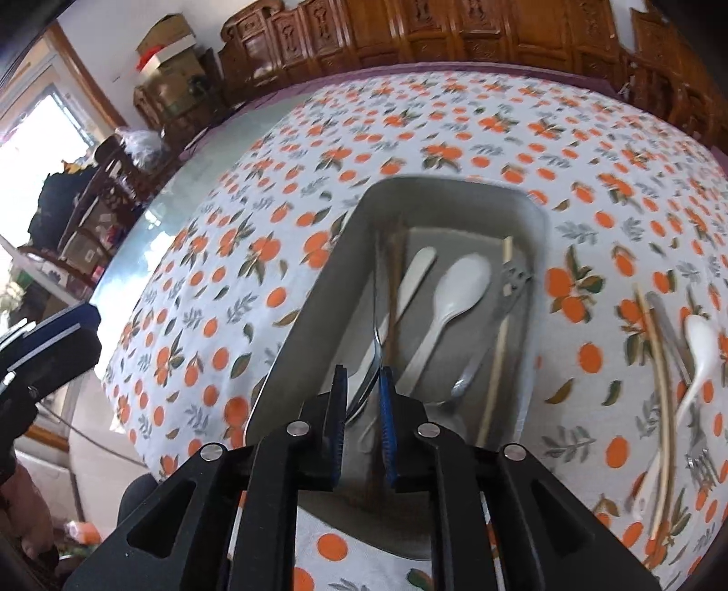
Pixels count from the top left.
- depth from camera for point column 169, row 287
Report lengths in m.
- Maybe 0.316 m.
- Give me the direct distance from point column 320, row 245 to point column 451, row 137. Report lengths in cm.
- Straight line: 21.1 cm.
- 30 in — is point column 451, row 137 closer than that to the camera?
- yes
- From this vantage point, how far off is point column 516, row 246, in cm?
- About 18.6 cm.
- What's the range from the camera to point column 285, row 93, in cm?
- Roughly 107.1 cm.
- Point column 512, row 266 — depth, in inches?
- Roughly 7.1 in.
